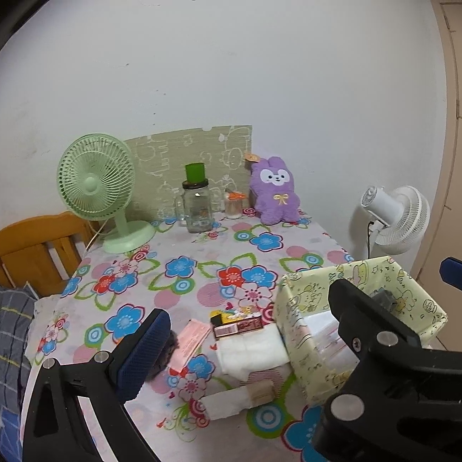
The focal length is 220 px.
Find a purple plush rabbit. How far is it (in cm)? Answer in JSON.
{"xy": [275, 195], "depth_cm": 60.8}
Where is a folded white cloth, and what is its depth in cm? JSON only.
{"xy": [250, 352], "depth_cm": 26.0}
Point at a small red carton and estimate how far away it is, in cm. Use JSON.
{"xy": [240, 325], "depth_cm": 28.9}
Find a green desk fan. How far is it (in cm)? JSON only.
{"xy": [97, 181], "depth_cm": 36.3}
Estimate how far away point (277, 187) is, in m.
0.610
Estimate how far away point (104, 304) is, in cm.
34.9
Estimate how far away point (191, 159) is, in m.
0.614
